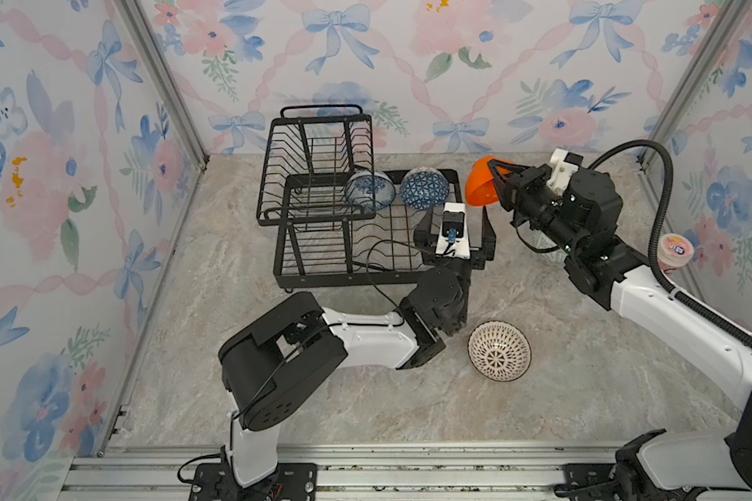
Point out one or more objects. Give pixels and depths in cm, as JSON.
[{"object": "blue floral bowl", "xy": [369, 191], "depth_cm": 111.5}]
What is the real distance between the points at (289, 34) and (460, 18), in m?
0.364
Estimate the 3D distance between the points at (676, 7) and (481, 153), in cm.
52.6
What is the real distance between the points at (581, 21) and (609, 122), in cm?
30.6
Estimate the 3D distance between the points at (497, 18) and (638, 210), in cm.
56.4
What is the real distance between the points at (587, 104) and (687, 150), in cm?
25.6
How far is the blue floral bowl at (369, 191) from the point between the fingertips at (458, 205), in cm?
36.8
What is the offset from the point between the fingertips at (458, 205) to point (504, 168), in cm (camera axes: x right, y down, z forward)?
7.0, -6.1, -3.2
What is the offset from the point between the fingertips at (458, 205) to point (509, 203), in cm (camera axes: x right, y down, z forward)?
6.8, -0.4, -7.6
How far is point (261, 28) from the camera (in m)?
0.984
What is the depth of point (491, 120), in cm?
117.9
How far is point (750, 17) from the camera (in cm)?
90.6
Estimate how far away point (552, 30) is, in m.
0.992
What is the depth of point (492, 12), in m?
0.957
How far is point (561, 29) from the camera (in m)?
0.988
